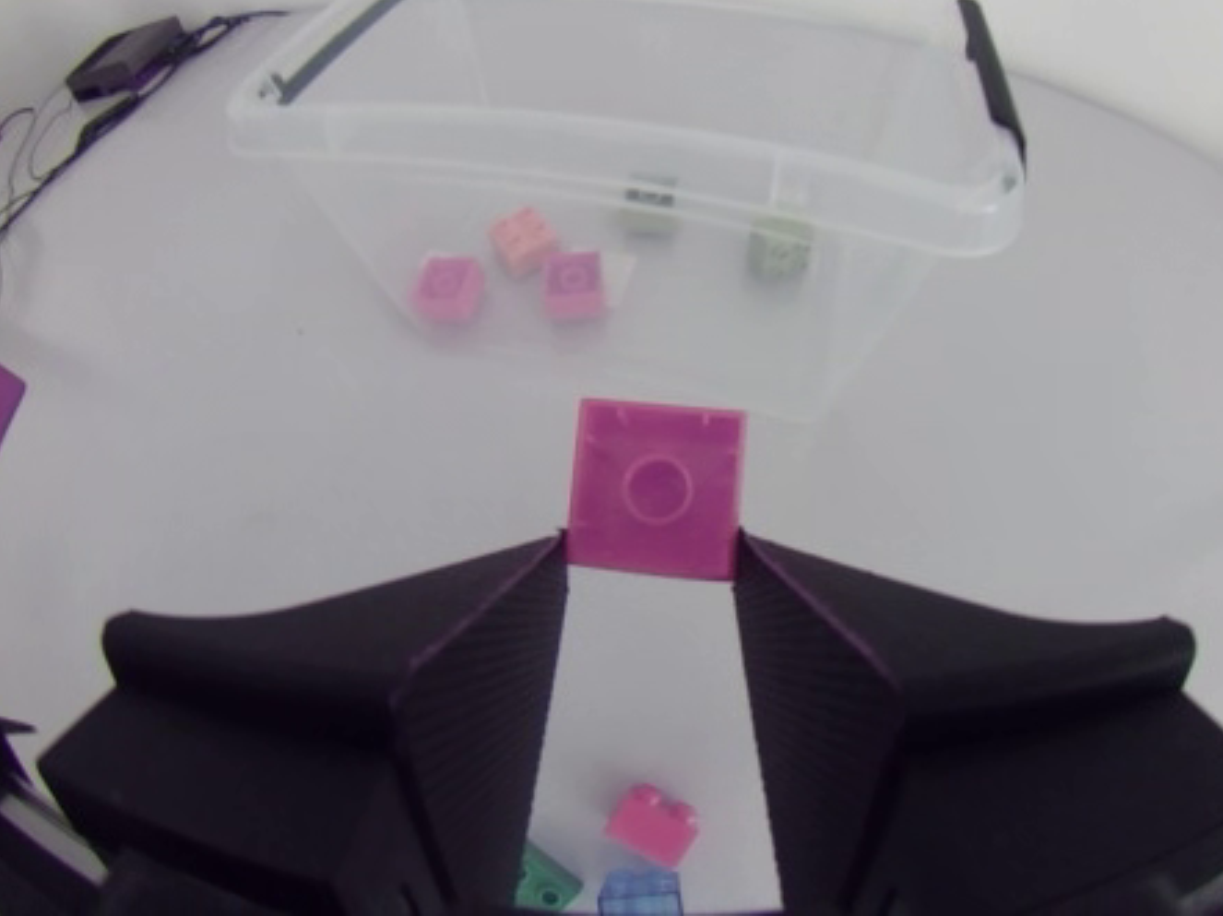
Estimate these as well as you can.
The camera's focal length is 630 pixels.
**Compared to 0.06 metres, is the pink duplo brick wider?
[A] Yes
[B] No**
[B]

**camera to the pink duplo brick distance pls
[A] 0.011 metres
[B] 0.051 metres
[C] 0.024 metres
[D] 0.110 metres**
[D]

